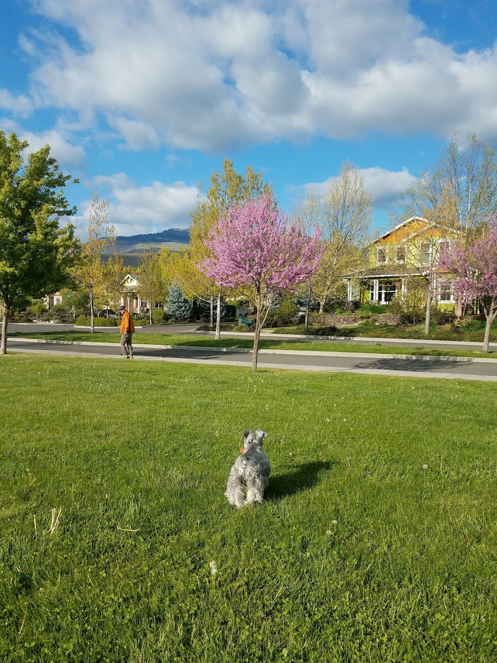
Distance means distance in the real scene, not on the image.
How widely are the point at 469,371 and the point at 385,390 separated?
6.45 meters

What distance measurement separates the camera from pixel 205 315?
174 feet

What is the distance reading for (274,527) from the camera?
3.46m

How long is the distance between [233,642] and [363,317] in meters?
37.8

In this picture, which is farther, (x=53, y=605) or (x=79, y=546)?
(x=79, y=546)

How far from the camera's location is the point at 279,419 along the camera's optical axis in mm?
6836

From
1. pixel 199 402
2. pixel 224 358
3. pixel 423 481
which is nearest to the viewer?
pixel 423 481

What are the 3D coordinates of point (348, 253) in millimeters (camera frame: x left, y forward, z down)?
(-7350, 32858, -5722)

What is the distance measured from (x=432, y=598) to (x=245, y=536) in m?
1.32

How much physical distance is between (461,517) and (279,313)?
35.5 meters

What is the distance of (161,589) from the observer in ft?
8.94

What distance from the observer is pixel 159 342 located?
25.2 meters

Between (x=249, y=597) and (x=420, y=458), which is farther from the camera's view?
(x=420, y=458)

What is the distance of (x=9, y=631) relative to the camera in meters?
2.41

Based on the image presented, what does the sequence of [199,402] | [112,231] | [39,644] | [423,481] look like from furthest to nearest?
1. [112,231]
2. [199,402]
3. [423,481]
4. [39,644]

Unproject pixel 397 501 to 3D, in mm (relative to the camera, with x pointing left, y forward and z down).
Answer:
(-1326, 3934, 1509)

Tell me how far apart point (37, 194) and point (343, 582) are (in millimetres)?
18894

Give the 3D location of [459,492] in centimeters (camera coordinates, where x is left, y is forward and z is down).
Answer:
(-200, 418, 153)

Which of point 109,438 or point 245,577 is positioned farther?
point 109,438

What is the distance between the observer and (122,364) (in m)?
14.1

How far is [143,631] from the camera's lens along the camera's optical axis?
241cm

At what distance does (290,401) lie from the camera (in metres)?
8.37

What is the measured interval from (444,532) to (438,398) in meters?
5.92
